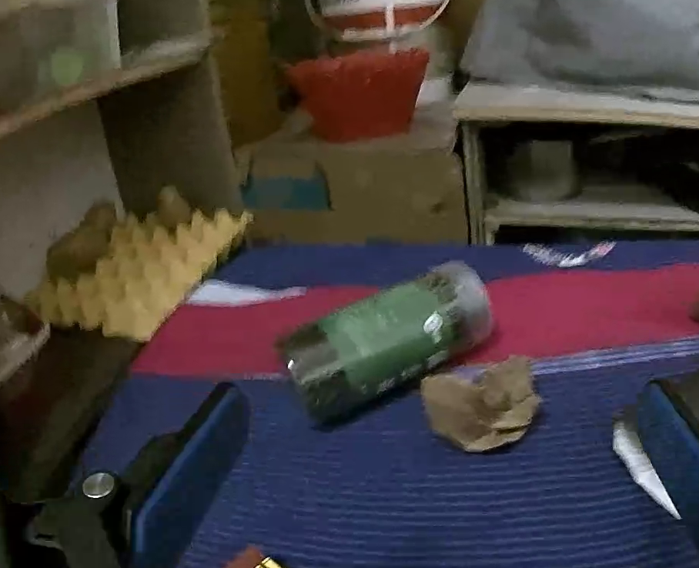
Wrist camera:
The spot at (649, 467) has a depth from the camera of 195 mm.
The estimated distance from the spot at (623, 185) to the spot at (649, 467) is 780 mm.
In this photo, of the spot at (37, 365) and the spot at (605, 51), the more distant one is the spot at (605, 51).
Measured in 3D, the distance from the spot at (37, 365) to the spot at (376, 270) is 398 mm.
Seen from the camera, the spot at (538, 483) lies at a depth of 214 mm.
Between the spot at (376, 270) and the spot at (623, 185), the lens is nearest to the spot at (376, 270).
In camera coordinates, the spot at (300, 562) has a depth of 203 mm.
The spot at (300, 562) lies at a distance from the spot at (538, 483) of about 126 mm.
